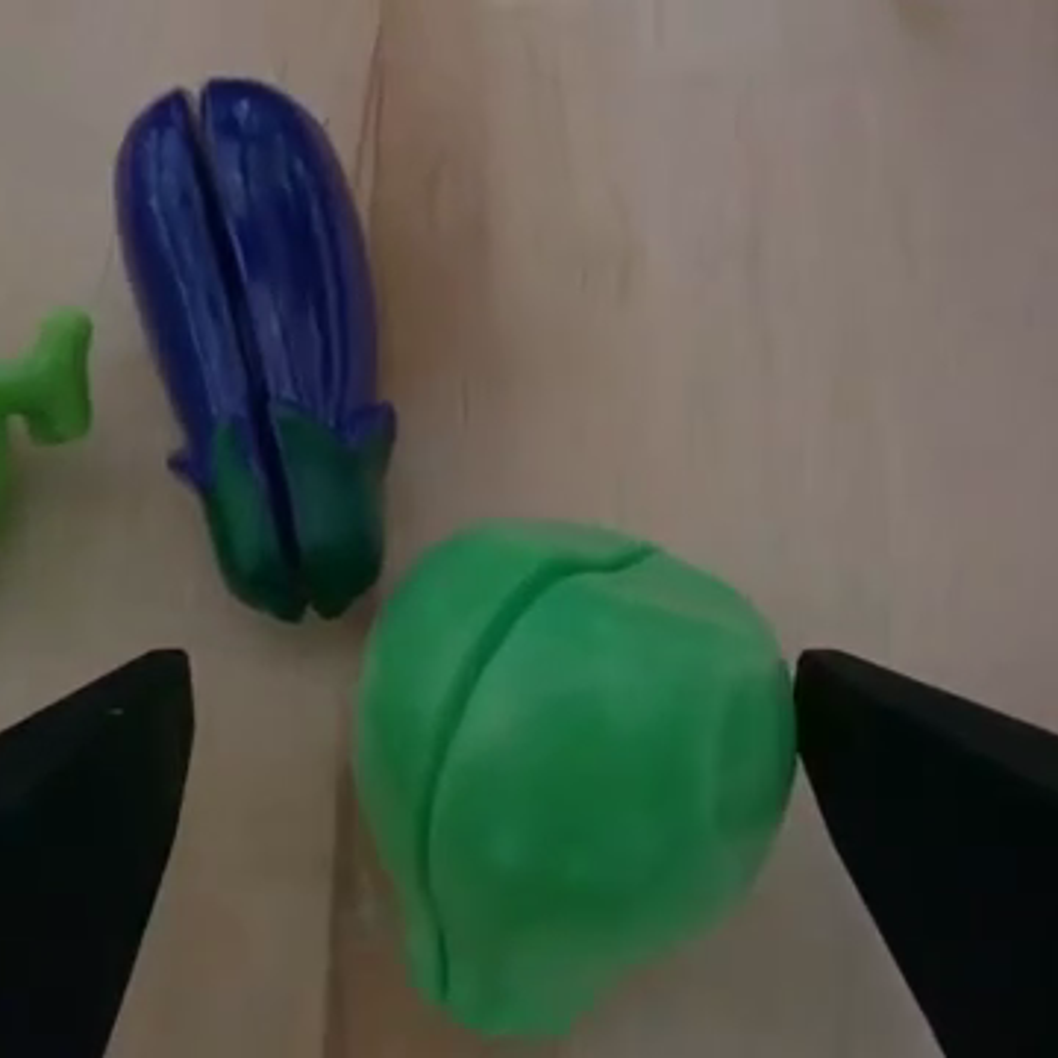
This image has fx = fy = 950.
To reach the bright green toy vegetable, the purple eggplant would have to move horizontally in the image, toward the right.
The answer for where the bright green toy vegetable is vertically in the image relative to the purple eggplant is down.
